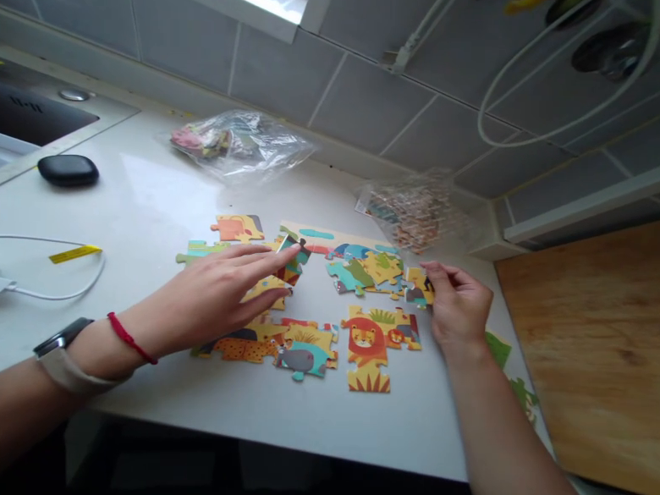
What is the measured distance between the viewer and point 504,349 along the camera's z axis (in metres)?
0.428

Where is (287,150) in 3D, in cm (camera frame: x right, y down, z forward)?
(-6.4, -19.0, 37.1)

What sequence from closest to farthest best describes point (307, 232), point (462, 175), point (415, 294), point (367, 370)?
point (367, 370) → point (415, 294) → point (307, 232) → point (462, 175)

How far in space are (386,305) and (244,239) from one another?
0.749ft

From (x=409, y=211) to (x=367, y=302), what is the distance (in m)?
0.212

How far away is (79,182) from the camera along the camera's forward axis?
27.6 cm

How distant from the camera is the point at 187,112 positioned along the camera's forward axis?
43.3cm

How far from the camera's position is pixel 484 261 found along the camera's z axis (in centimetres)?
54.6

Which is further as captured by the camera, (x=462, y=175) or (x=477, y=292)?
(x=462, y=175)

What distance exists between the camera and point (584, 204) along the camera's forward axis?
40.6cm

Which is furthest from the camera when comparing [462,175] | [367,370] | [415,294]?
[462,175]

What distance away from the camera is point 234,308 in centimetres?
20.8

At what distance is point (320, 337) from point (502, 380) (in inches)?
7.85

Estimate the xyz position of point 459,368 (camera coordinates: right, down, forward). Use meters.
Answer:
(0.140, 0.175, 0.321)

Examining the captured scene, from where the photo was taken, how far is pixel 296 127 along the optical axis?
0.442 m

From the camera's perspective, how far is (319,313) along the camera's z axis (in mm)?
328

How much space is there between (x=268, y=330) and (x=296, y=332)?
0.105 ft

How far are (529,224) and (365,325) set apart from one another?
1.163 feet

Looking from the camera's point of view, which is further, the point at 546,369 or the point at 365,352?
the point at 546,369

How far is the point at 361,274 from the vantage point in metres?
0.387

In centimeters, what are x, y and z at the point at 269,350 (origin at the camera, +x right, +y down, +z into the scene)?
(-6.6, 14.3, 28.0)

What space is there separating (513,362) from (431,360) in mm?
149

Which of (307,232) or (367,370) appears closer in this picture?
(367,370)
